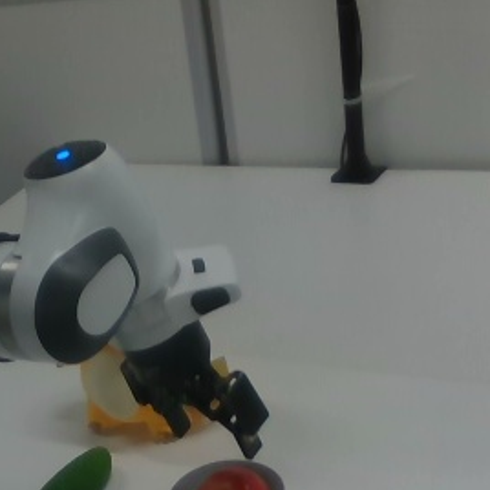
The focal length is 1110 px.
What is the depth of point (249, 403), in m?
0.99
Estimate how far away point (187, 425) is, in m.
1.11
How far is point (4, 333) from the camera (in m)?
0.85
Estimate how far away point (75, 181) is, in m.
0.84
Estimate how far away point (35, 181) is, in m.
0.85
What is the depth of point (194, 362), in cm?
97.9
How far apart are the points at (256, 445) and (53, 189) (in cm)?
32.8
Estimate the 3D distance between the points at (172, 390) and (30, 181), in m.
0.26
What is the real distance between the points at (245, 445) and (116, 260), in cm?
26.3
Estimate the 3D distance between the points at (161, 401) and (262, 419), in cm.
10.3
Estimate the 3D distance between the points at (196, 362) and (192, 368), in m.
0.006
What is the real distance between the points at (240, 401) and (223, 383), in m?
0.02
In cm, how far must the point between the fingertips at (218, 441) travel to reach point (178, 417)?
4.8
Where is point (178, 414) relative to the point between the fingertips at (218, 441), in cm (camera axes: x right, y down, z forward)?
-3.8, -2.7, 1.6
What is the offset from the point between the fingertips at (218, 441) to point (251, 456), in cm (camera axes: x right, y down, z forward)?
2.7, 1.2, -4.1
